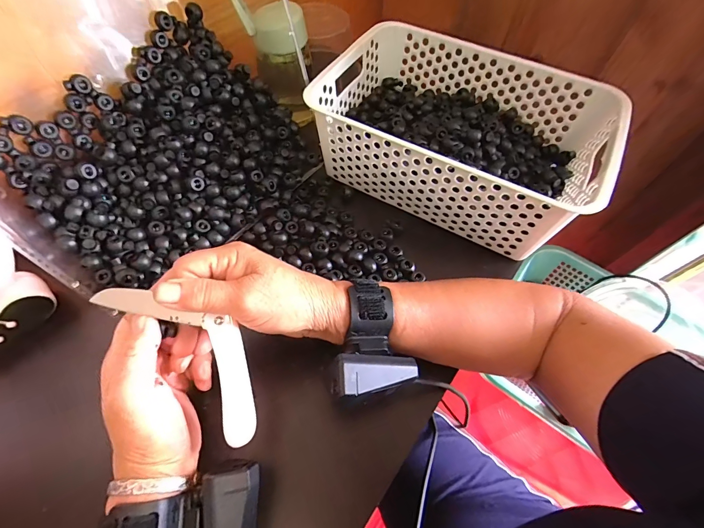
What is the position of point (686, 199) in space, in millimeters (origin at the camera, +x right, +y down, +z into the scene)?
(512, -98, 524)

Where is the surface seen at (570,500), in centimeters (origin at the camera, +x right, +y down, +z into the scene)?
(33.0, 35.8, 51.7)

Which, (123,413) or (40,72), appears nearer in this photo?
(123,413)

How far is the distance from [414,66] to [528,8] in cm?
16.1

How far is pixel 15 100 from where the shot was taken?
0.333m

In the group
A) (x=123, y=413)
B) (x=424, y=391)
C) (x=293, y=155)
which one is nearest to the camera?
(x=123, y=413)

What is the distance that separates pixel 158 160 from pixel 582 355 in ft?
1.412

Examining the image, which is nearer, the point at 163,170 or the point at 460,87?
the point at 163,170

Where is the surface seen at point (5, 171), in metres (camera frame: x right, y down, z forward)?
(-0.321, -0.086, 0.317)

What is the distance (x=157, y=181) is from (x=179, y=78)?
116 millimetres

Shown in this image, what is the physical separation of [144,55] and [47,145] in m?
0.135

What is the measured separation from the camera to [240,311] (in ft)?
0.762

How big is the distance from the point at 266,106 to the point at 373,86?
0.169 meters

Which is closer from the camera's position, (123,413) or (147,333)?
(123,413)

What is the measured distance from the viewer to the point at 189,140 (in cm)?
37.4

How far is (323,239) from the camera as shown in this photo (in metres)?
0.381

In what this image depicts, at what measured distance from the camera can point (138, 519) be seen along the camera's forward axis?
0.203m

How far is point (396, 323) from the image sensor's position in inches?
10.74

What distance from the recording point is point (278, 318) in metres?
0.242

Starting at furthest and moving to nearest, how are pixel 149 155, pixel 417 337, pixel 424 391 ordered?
pixel 149 155 > pixel 424 391 > pixel 417 337

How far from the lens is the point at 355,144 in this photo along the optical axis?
0.368m

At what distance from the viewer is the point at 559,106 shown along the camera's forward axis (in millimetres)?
422

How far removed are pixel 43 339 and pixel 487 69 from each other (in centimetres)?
58.6
